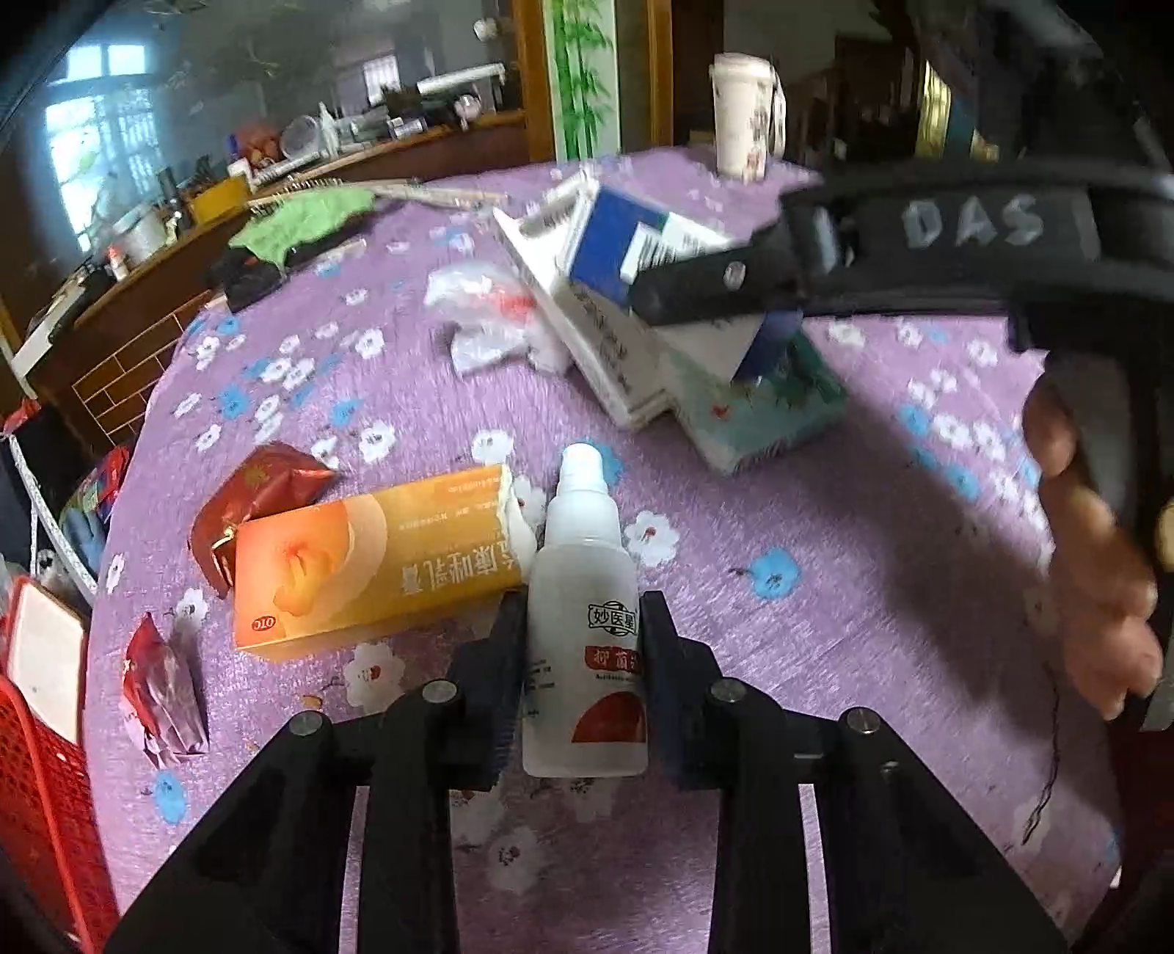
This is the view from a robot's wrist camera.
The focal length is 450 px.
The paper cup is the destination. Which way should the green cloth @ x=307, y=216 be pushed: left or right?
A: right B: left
A: right
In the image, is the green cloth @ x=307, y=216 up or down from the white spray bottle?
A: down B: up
B: up
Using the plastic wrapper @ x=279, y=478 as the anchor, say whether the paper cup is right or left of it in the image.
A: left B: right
B: right
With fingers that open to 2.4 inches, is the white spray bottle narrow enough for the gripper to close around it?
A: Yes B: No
A: Yes
